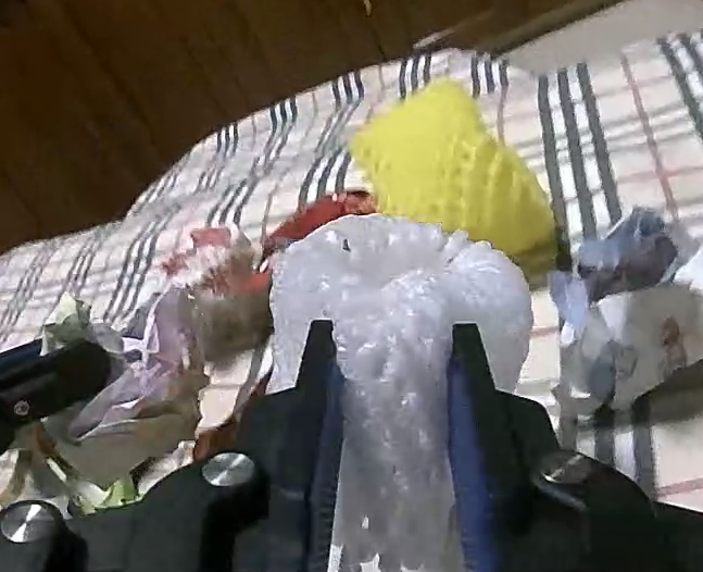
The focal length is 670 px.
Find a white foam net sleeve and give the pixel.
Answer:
[406, 358]

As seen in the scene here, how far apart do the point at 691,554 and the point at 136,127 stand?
170.1 centimetres

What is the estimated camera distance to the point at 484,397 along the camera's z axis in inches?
3.97

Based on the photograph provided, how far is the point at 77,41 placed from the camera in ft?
4.751

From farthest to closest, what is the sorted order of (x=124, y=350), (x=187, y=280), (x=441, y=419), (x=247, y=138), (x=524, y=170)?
(x=247, y=138), (x=187, y=280), (x=524, y=170), (x=124, y=350), (x=441, y=419)

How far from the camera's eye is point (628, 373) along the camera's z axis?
19.7cm

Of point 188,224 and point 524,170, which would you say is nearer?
point 524,170

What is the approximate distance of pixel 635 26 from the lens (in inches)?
50.96

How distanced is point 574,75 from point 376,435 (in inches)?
12.39

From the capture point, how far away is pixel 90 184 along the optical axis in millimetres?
1438

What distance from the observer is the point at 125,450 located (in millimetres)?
220

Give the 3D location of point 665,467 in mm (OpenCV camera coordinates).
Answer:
(98, 61, 193)

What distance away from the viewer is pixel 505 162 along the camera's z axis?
0.271 m

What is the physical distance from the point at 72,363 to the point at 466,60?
490 mm

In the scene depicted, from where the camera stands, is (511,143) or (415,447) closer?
(415,447)

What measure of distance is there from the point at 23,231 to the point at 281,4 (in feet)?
2.455

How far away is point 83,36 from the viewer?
1446 millimetres

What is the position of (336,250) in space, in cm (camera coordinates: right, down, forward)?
(-0.4, -0.8, 15.6)
